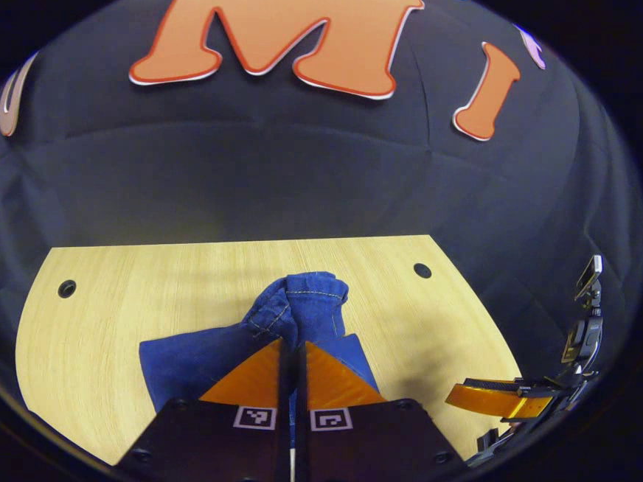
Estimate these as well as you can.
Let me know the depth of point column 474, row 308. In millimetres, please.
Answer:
533 mm.
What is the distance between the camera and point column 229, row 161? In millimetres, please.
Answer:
The depth is 343 mm.
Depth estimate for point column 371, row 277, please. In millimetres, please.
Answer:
I'd say 540 mm.
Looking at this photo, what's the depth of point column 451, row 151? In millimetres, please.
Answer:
It's 442 mm away.
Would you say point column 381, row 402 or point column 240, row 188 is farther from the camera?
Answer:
Point column 240, row 188, it's more distant.
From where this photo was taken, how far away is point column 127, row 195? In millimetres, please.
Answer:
That's 316 mm.
